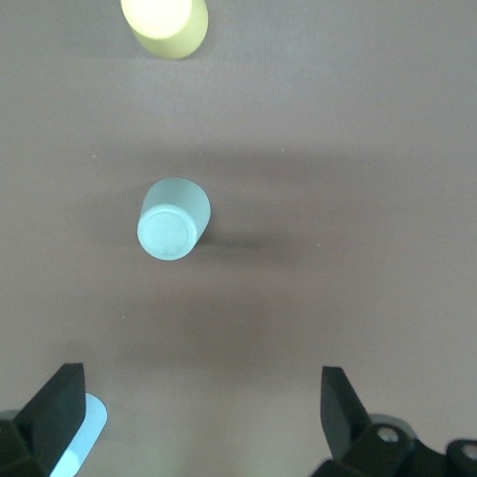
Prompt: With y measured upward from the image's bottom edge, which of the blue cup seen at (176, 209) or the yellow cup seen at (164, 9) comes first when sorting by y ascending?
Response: the blue cup

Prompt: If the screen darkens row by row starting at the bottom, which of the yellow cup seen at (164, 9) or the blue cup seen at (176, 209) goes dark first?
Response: the blue cup

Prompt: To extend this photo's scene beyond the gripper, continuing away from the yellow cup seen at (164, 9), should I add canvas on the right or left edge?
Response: right

